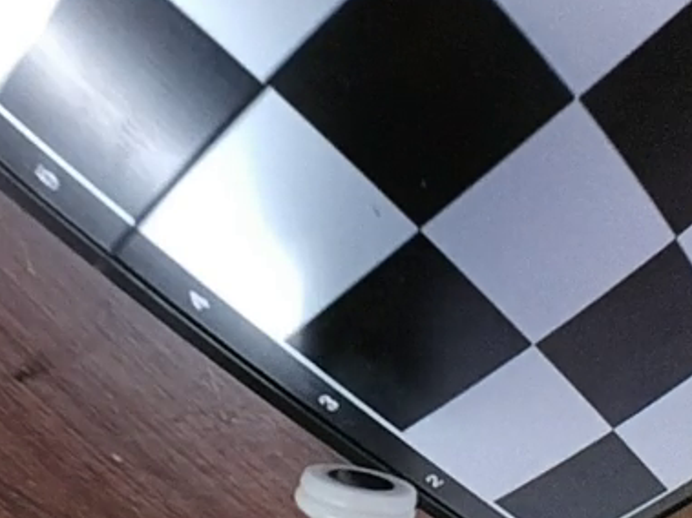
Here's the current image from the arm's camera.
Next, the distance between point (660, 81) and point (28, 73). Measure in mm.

96 mm.

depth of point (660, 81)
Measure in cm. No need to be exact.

8 cm.

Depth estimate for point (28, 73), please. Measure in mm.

84 mm.

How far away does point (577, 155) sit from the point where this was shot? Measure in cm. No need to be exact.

9 cm.

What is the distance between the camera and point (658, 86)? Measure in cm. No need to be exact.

8 cm.

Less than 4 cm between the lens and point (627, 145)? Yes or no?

No.

